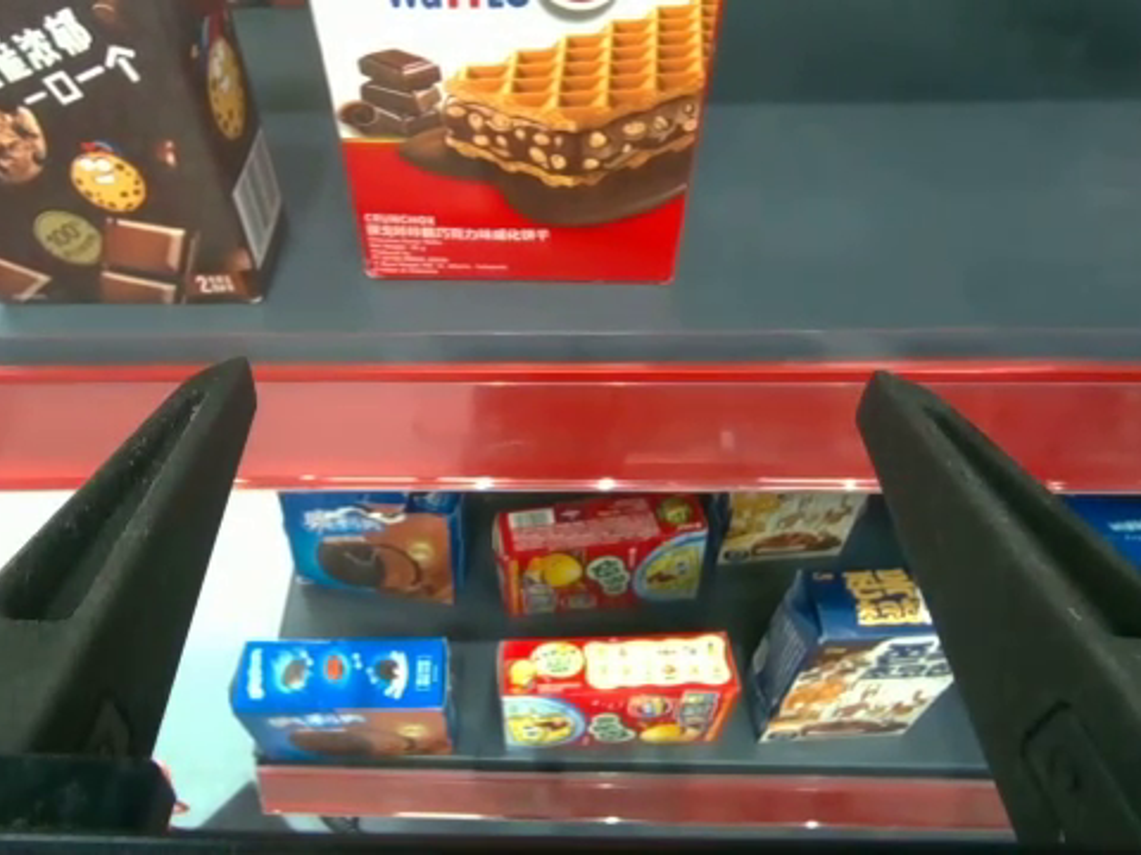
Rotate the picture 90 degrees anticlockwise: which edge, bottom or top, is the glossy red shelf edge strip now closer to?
bottom
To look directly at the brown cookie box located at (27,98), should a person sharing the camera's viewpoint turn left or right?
left
